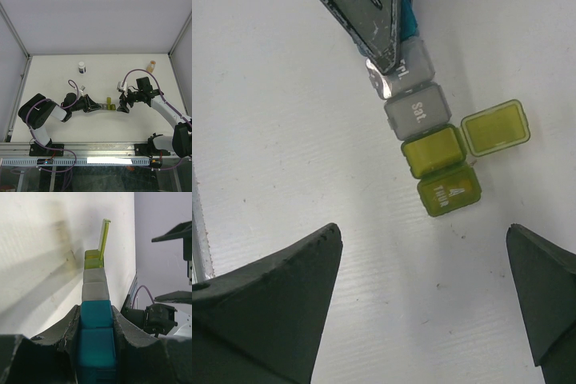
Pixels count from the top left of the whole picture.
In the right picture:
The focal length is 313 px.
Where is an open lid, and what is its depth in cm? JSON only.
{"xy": [495, 128], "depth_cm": 22.8}
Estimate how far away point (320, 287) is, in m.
0.120
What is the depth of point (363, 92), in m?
0.264
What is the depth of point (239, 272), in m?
0.088
